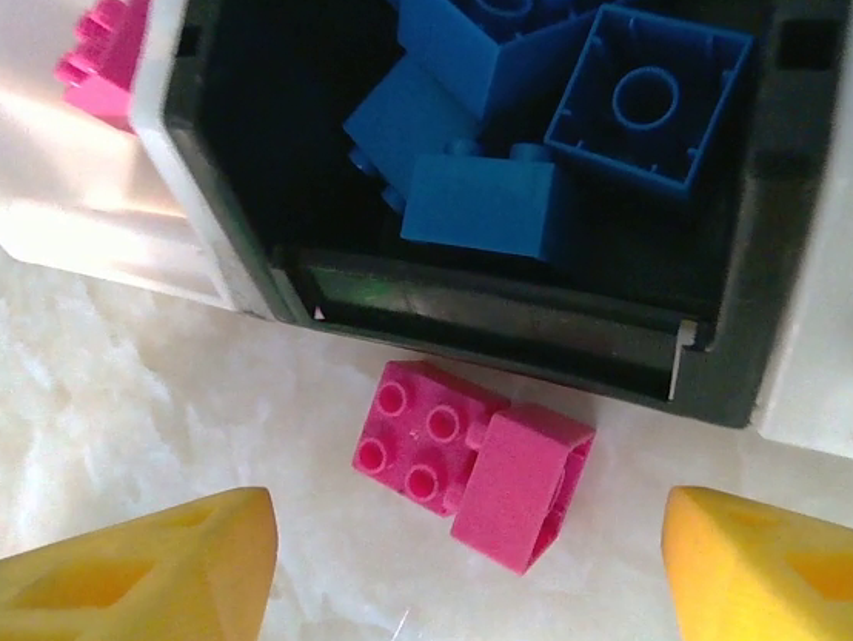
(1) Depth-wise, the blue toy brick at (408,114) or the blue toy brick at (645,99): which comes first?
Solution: The blue toy brick at (645,99).
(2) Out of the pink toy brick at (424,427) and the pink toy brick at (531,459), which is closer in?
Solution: The pink toy brick at (531,459).
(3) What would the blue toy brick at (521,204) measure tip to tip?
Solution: 3.4 cm.
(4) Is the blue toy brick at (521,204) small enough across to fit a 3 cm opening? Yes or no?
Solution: Yes.
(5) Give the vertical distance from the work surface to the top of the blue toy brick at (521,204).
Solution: 5.1 cm.
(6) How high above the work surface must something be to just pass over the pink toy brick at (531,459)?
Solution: 3.2 cm.
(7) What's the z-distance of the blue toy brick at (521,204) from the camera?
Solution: 12.2 cm.
